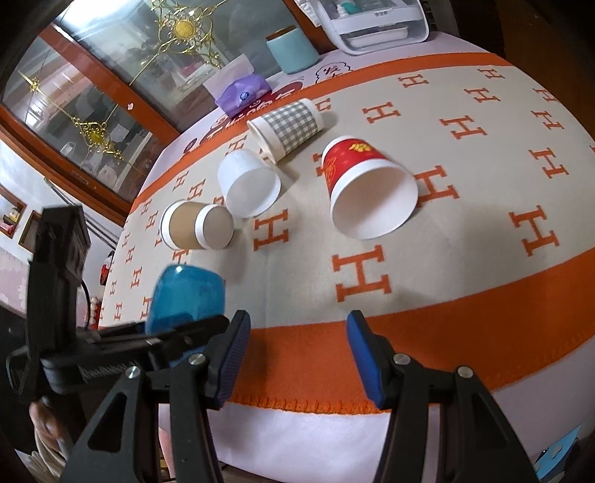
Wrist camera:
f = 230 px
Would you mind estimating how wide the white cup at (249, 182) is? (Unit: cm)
6.3 cm
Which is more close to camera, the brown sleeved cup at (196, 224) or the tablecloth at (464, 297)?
the tablecloth
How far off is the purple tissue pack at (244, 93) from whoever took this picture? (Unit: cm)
44.9 cm
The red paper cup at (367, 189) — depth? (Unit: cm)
16.1 cm
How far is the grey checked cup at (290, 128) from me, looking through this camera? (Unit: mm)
252 mm
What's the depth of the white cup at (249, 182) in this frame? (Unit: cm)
23.6 cm
